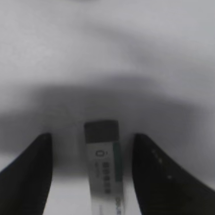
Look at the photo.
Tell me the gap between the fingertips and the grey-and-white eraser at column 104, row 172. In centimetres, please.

1.2 cm

